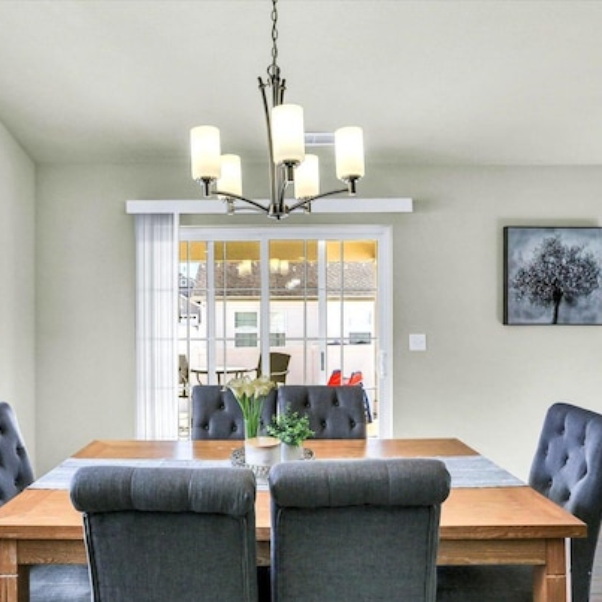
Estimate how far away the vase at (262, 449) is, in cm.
219.9
